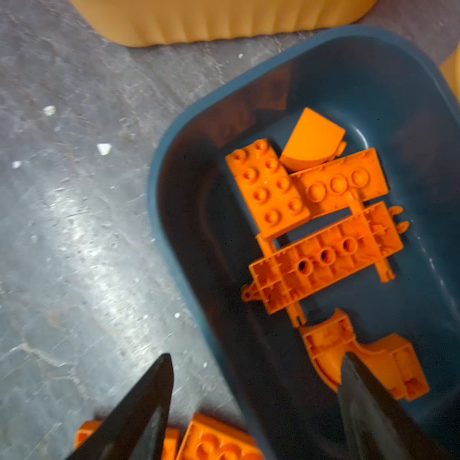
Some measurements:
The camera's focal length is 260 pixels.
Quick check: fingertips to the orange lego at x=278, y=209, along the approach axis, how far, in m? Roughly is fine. Roughly 0.09m ahead of the tips.
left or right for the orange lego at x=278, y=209 Right, judging by the image.
